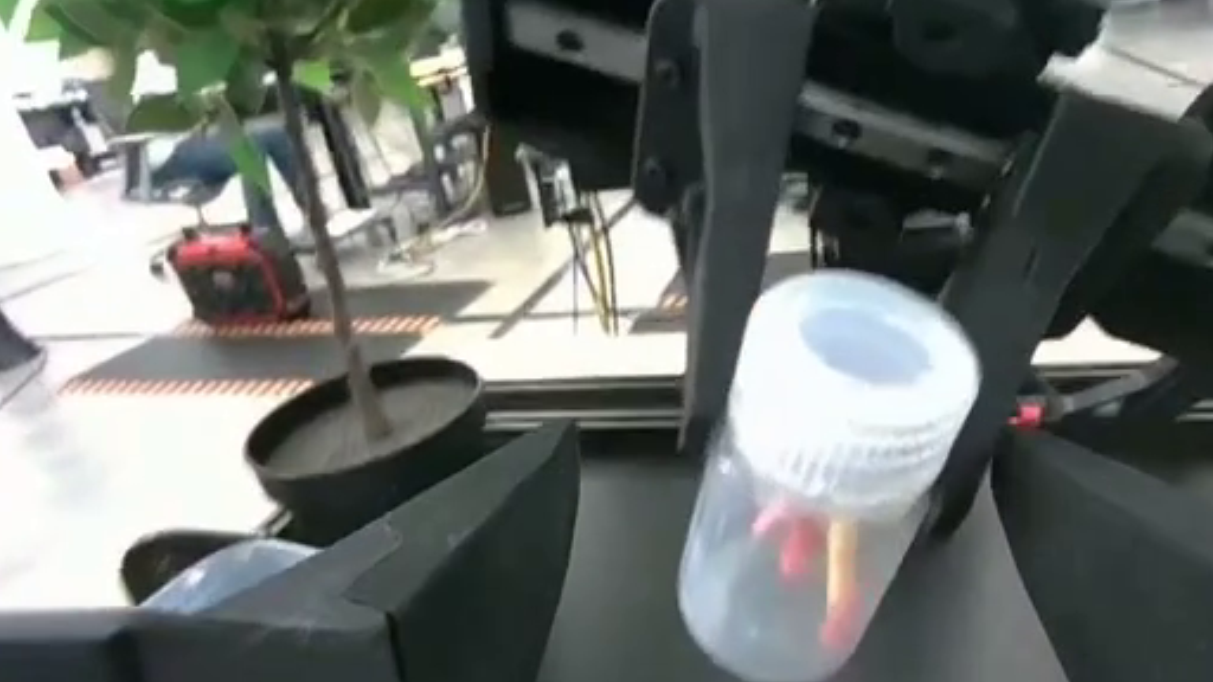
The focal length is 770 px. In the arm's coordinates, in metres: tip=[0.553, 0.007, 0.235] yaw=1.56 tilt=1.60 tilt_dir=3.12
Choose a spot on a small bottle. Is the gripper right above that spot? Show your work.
Small bottle: pixel (858, 375)
Spot straight below the gripper: (790, 453)
Gap right in the picture ≈ 0.009 m
Gap up in the picture ≈ -0.010 m (as if seen from straight overhead; perspective puts the point's pixel above the landing spot)
Picture right, in the arm's axes = (cos(yaw), sin(yaw)) = (cos(1.56), sin(1.56)) = (0.011, 1.000)
Picture up, in the arm's axes = (-sin(yaw), cos(yaw)) = (-1.000, 0.011)
Move = gap right * picture right + gap up * picture up = 0.009 * (0.011, 1.000) + (-0.010) * (-1.000, 0.011) = (0.010, 0.009) m
Goal = tip + move = (0.553, 0.007) + (0.010, 0.009) = (0.563, 0.016) m
Length of the move = sqrt(0.010^2 + 0.009^2) = 0.013 m
Lined up (within 0.02 m)? 0.013 < 0.02, so yes
